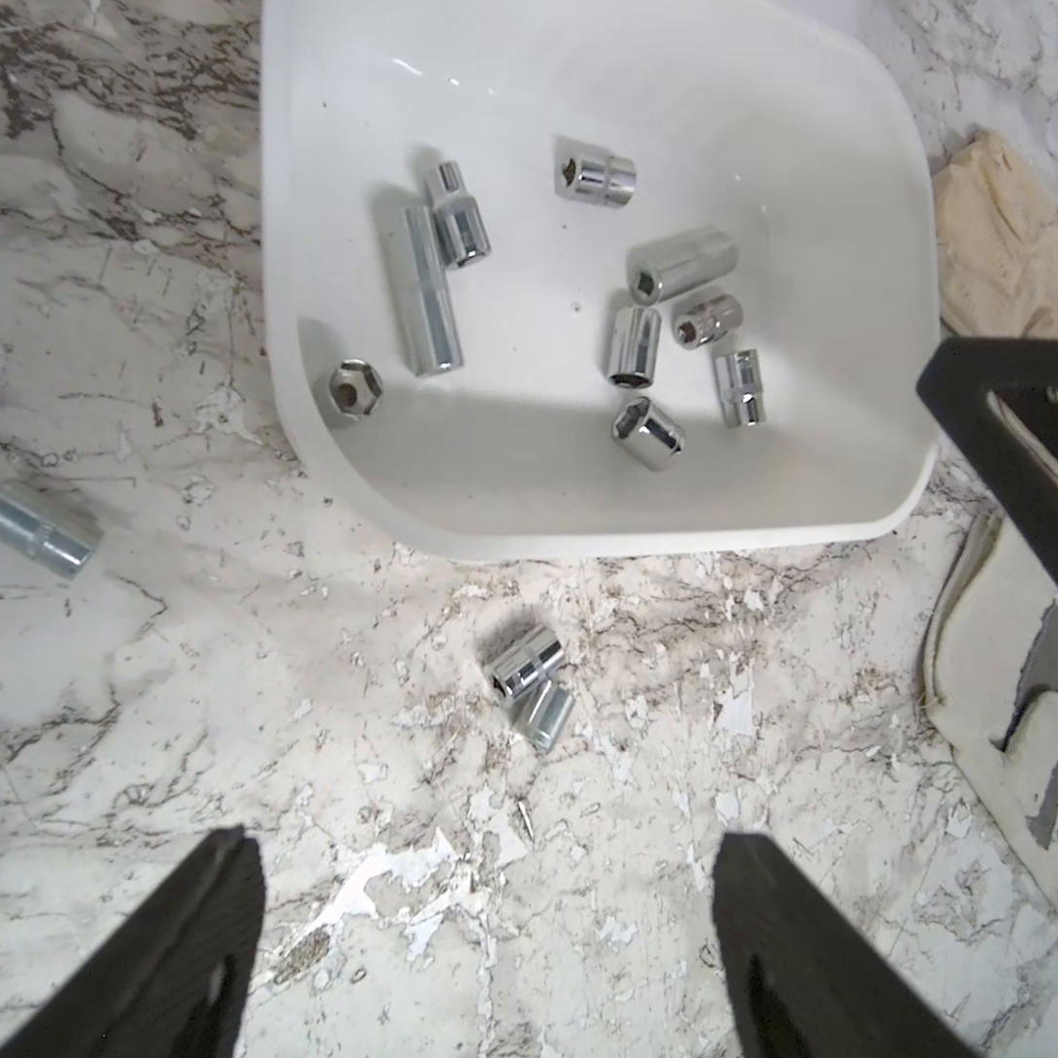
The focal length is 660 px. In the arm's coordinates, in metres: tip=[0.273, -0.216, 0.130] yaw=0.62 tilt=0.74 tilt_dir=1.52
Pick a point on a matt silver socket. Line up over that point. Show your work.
Matt silver socket: at (687, 260)
Spot straight below the gripper: (288, 699)
Gap right in the image ~ 0.150 m
Gap up in the image ~ 0.151 m
Image right, in the arm's axes = (cos(yaw), sin(yaw)) = (cos(0.62), sin(0.62)) = (0.814, 0.581)
Image up, in the arm's axes = (-sin(yaw), cos(yaw)) = (-0.581, 0.814)
Move = gap right * image right + gap up * image up = 0.150 * (0.814, 0.581) + 0.151 * (-0.581, 0.814) = (0.034, 0.210) m
New position = tip + move = (0.273, -0.216) + (0.034, 0.210) = (0.307, -0.006) m
Length of the move = sqrt(0.034**2 + 0.210**2) = 0.213 m
Lined up to begin with (within 0.02 m)? 0.213 >= 0.02, so no
